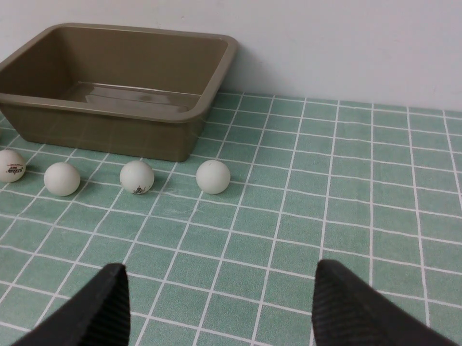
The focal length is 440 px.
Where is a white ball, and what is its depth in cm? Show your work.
Location: (212, 172)
Edge pixels: (201, 164), (225, 189)
Size in pixels = √((225 − 201)² + (189 − 164)²) = 35 px
Real size ≈ 3.9 cm
Depth = focal length × real size / size in pixels = 440 × 3.9 / 35 = 49.0 cm
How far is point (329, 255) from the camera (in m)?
0.44
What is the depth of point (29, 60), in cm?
63.8
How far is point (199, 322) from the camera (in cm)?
39.4
